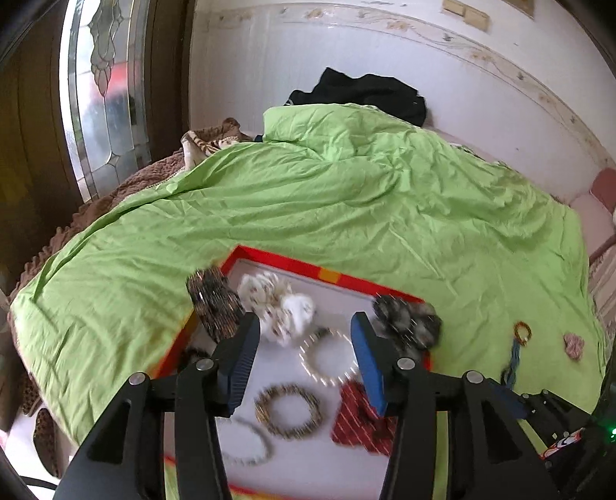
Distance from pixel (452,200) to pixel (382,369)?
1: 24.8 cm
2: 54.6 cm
2
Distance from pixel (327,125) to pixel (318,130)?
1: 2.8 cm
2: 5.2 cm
1
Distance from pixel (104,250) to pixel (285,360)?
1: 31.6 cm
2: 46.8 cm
1
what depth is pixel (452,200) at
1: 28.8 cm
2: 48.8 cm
2
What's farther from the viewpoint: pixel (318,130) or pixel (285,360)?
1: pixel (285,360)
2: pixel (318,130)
2
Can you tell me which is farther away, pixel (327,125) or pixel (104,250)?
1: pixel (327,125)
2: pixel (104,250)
1
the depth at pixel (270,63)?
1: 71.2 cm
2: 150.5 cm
1
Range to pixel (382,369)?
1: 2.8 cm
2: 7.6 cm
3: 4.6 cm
2
